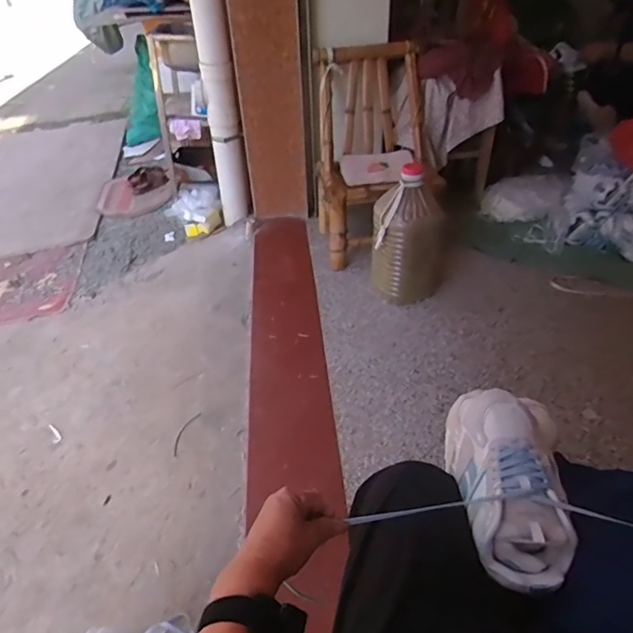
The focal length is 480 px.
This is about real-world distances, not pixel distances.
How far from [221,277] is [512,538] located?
133.7 cm

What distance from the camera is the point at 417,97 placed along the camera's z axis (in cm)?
158.1

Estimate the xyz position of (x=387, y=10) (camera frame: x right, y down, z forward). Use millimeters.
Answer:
(233, -1008, 1567)

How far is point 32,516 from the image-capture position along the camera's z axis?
107.8cm

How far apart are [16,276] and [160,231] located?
1.921 ft

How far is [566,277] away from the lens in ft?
4.726

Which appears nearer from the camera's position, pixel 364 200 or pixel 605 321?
pixel 605 321

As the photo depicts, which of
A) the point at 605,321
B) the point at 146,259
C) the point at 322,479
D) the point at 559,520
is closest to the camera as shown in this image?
the point at 559,520

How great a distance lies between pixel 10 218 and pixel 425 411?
211.8cm

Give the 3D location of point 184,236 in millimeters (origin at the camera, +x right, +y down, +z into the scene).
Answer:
(-553, -334, 1998)

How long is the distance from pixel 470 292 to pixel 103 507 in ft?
3.653

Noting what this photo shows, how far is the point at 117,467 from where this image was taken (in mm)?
1137

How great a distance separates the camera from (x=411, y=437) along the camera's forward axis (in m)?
1.100

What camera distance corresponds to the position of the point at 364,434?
1113 mm

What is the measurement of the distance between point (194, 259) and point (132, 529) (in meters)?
1.061

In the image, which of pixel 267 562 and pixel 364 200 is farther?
pixel 364 200

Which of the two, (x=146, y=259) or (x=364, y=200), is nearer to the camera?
(x=364, y=200)

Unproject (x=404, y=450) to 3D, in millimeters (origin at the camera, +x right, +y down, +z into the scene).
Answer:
(198, 303, 1074)

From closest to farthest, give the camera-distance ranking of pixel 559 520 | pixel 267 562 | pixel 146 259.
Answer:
1. pixel 267 562
2. pixel 559 520
3. pixel 146 259

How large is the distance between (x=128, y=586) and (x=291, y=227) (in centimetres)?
120.6

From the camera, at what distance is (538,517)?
0.513m

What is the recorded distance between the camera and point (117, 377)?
1.409 metres

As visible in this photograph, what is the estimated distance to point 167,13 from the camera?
1986 mm
